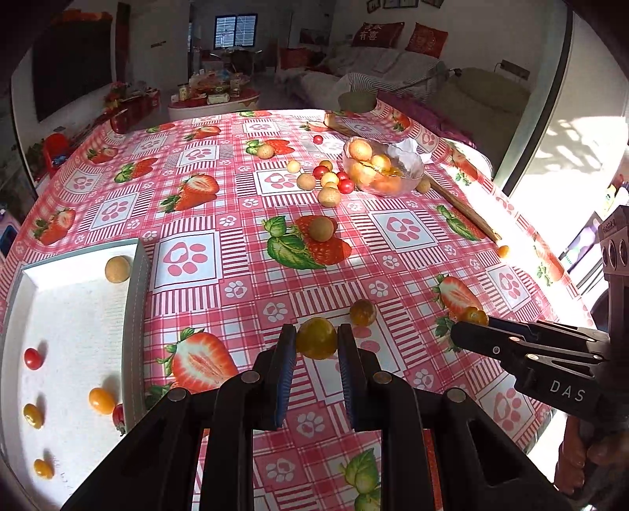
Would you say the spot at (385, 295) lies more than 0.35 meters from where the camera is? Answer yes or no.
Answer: no
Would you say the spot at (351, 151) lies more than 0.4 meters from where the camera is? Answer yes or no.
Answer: no
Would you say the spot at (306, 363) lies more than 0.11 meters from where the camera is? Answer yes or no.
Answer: yes
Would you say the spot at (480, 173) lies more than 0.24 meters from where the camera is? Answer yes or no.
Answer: yes
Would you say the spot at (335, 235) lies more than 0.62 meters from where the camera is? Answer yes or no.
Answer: no
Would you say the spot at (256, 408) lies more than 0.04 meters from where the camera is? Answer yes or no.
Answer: yes
